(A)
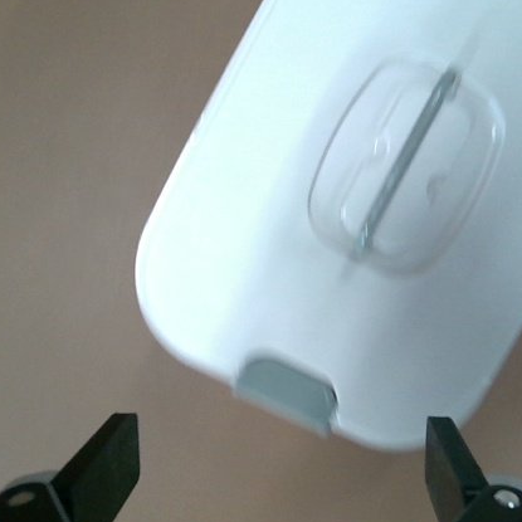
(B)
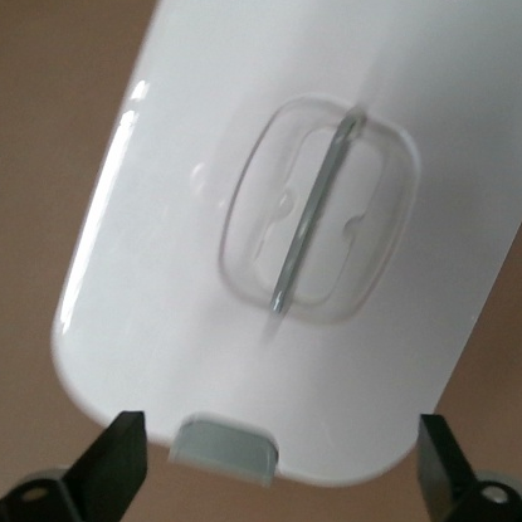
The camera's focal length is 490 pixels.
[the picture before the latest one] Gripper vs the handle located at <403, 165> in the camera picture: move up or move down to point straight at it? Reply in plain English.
Up, in its own frame.

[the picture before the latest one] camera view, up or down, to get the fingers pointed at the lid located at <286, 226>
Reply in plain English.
Move up in the image.

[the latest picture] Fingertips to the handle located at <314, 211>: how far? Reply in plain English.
Something like 0.143 meters.

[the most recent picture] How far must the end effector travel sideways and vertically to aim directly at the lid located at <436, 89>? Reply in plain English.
The move is 0.079 meters to the right and 0.139 meters up.

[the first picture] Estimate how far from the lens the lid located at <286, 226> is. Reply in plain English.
I'd say 0.295 meters.

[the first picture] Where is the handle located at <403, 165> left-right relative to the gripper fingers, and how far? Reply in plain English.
My estimate is 0.064 meters to the right.

